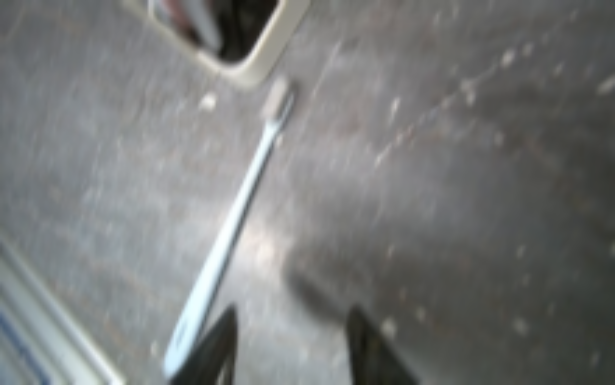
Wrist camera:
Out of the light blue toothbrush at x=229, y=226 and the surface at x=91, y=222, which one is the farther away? surface at x=91, y=222
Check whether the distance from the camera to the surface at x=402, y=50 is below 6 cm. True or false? False.
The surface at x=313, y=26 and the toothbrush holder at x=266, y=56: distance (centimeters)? 3.0
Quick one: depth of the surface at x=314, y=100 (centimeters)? 11.8
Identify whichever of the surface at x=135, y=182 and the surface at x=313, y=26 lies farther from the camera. surface at x=135, y=182
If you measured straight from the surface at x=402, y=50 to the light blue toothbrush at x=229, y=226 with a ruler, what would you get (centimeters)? 12.9
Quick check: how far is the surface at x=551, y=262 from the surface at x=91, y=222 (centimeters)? 27.9
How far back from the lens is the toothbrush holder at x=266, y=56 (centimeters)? 11.7
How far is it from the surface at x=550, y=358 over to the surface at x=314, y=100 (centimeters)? 15.3
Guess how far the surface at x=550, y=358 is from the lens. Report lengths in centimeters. 9.3
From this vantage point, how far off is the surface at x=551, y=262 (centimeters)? 9.3
